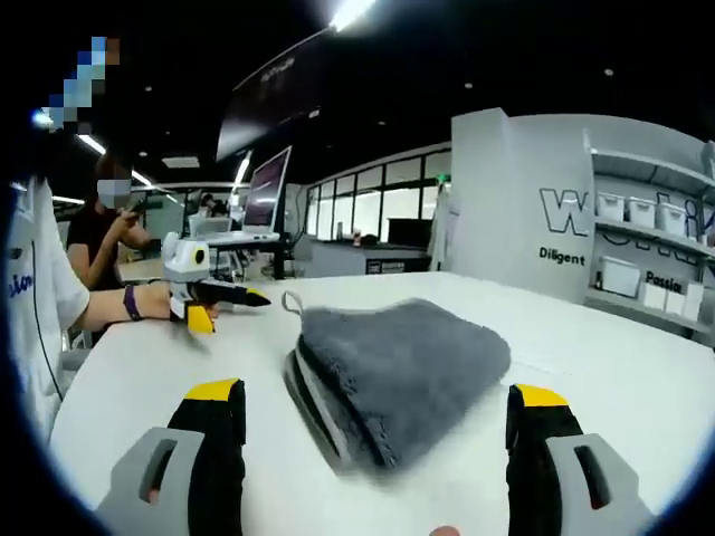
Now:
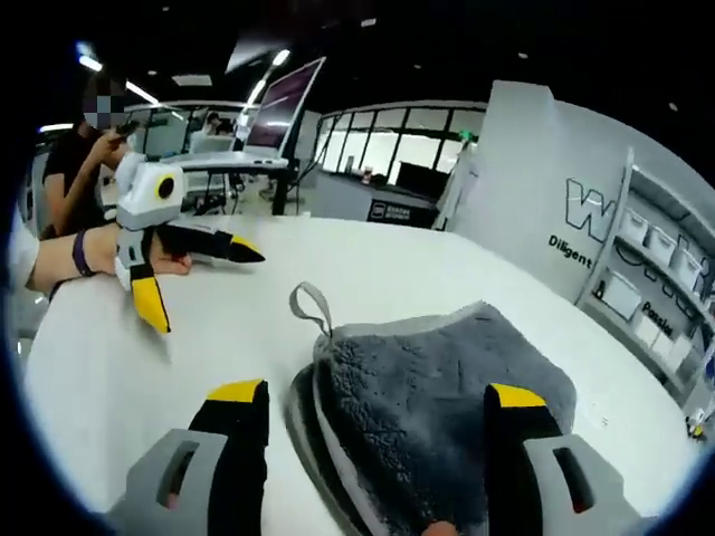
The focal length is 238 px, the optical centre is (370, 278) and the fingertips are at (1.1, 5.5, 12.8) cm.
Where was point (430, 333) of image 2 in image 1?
[374, 315]
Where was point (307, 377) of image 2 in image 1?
[294, 350]
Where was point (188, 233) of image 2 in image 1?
[215, 288]
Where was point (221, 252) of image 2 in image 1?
[240, 300]
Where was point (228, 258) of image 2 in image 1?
[245, 304]
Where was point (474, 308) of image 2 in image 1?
[408, 301]
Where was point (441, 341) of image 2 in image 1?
[384, 321]
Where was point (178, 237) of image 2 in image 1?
[208, 291]
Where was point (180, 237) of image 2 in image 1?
[210, 291]
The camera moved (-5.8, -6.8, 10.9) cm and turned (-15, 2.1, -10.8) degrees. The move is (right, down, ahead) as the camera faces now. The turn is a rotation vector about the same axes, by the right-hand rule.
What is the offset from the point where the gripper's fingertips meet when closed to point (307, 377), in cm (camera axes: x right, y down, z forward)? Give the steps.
In image 1: (294, 350)
Lens distortion: small
Without the rotation = (294, 350) rotated by (15, -2.1, 10.8) degrees = (281, 271)
Disparity in y = 271 - 377 = -106 px
Pixels from centre = 271 - 278 = -7 px
Depth = (focal length * move down - pixels from centre * move ahead) / disparity = (238 * (-6.8) - (-7) * 10.9) / (-106) = (-1618.4 - (-76.3)) / (-106) = -1542.1 / (-106) = 14.5 cm
Right of the camera: about -4.2 cm
Down from the camera: about 6.7 cm
From the fingertips = (right, down, depth) - fingertips = (-4.2, 6.7, 14.5) - (1.1, 5.5, 12.8) = (-5.3, 1.2, 1.7) cm
Between the fingers? no
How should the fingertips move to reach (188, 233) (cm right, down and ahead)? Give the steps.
In image 1: (215, 288)
Lens distortion: too large to triangulate
Depth: about 20.7 cm
Right of the camera: about -20.7 cm
Down from the camera: about -5.1 cm
From the fingertips = (right, down, depth) - fingertips = (-20.7, -5.1, 20.7) - (1.1, 5.5, 12.8) = (-21.8, -10.6, 7.9) cm
Between the fingers? no
